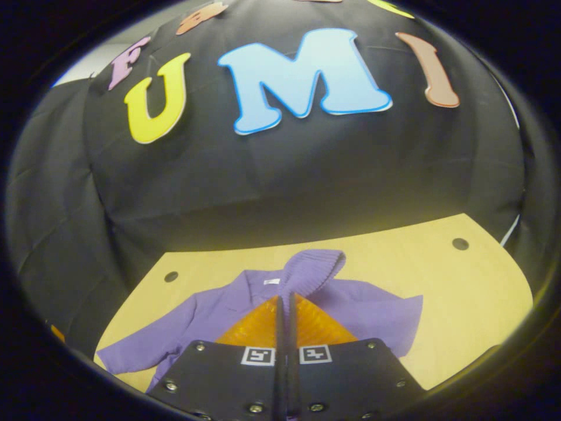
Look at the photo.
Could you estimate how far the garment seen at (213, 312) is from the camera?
Roughly 33.0 centimetres from the viewpoint.
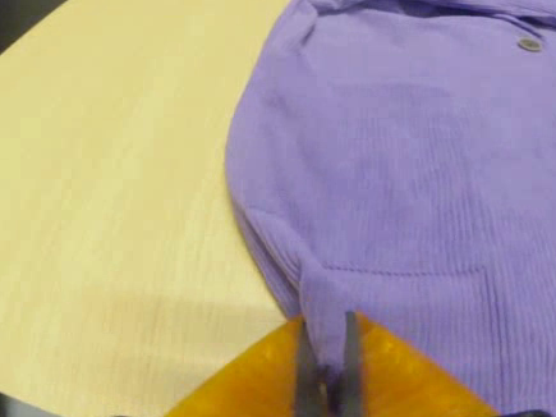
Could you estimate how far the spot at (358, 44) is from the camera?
Roughly 31.3 centimetres from the viewpoint.
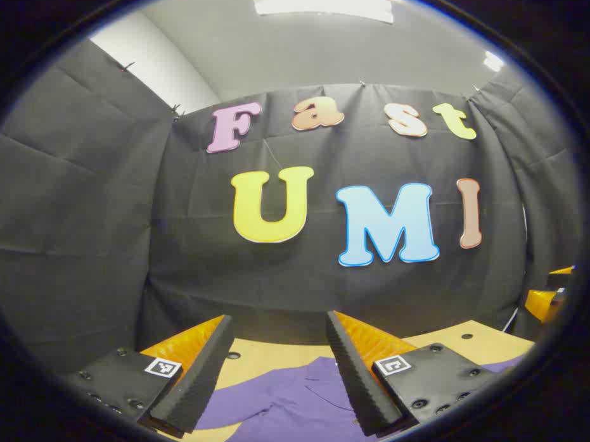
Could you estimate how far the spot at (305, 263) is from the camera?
Roughly 74.4 centimetres from the viewpoint.
